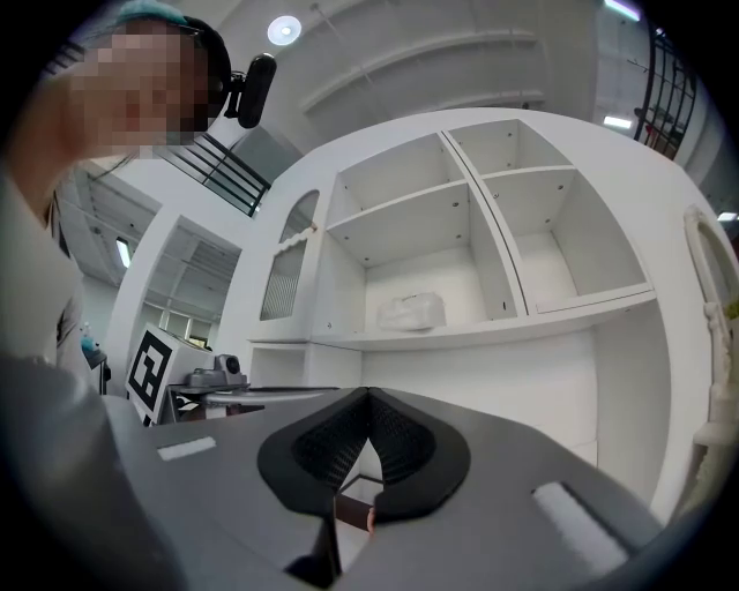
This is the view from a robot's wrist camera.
Let's figure out how wide the pack is. Answer in meters. Leave out the unit. Answer: 0.054
The length of the pack is what in meters? Leave out the unit. Answer: 0.115
